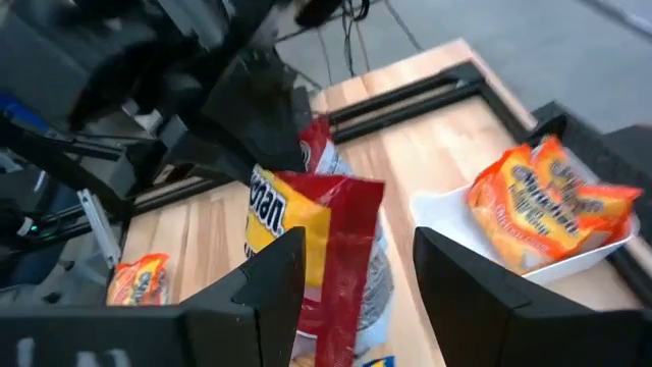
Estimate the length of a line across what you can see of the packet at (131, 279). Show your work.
Real span ≈ 8.7 cm
Endpoints: (113, 279), (166, 279)
Span in the image = 166 - 113 = 53 px
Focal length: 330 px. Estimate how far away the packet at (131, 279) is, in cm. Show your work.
Depth = focal length * real span / span in the image = 330 * 8.7 / 53 = 54.2 cm
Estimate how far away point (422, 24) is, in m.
2.281
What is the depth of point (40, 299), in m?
1.681
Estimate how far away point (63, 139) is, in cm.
51.7
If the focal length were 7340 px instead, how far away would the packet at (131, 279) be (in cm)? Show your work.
Depth = focal length * real span / span in the image = 7340 * 8.7 / 53 = 1204.9 cm
